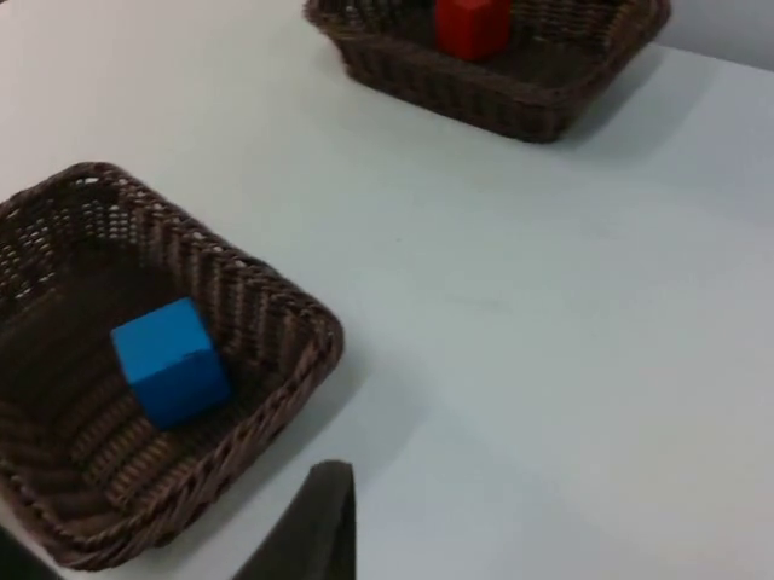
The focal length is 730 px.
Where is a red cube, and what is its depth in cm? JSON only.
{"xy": [472, 27], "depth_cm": 65.8}
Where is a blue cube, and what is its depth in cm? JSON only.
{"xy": [171, 363], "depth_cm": 42.6}
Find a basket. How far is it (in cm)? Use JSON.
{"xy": [98, 253], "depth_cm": 57.1}
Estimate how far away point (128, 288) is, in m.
0.547
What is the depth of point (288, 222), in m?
0.590
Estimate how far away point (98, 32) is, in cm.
83.1
